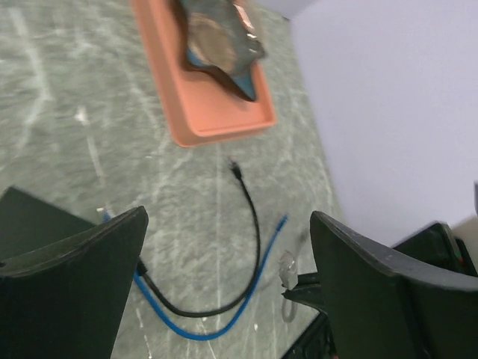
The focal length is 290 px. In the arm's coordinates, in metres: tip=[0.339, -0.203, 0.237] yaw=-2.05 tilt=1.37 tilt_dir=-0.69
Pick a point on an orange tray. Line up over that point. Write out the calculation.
Orange tray: at (205, 114)
Where the gripper would land: (73, 256)
Offset right in the picture ~ 0.136 m
Offset up in the picture ~ 0.233 m
Picture right, in the arm's axes = (cos(yaw), sin(yaw)) = (cos(-2.05), sin(-2.05)) = (-0.461, -0.887)
Picture up, in the arm's axes = (-sin(yaw), cos(yaw)) = (0.887, -0.461)
Move = offset right * picture right + offset up * picture up = 0.136 * (-0.461, -0.887) + 0.233 * (0.887, -0.461) = (0.144, -0.228) m
Target = tip + move = (0.339, -0.203) + (0.144, -0.228) = (0.483, -0.431) m
Length of the move = sqrt(0.144**2 + (-0.228)**2) = 0.270 m
Lined up before the move (within 0.02 m)? 0.270 >= 0.02, so no
